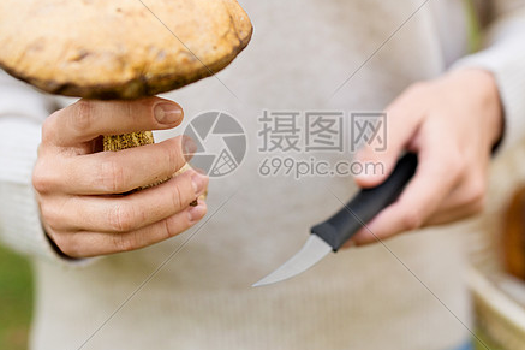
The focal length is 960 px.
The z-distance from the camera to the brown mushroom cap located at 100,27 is 0.396 m.
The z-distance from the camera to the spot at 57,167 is 0.469 m.
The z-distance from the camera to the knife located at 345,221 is 0.532 m.
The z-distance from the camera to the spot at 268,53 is 0.576 m.
